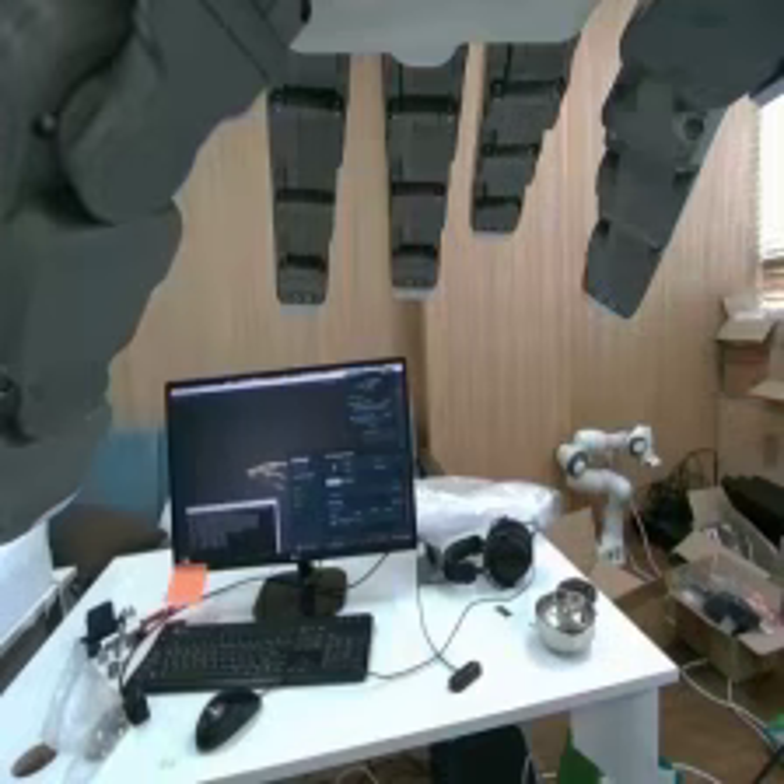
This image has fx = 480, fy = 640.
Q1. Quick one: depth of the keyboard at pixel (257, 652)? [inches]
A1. About 35.7 inches

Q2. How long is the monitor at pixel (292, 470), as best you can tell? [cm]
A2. About 53.2 centimeters

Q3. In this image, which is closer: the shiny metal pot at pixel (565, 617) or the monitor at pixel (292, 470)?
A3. The shiny metal pot

